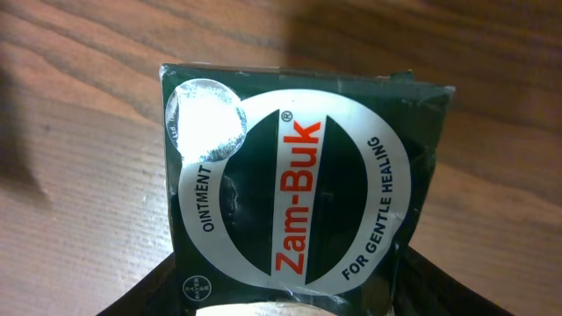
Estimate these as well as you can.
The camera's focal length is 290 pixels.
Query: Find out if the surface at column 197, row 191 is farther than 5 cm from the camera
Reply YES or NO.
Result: YES
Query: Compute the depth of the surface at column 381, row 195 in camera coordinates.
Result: about 7.0 cm
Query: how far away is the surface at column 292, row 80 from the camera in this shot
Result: about 6.2 cm
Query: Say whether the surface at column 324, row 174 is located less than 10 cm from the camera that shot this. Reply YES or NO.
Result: YES
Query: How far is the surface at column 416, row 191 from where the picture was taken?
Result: about 7.0 cm
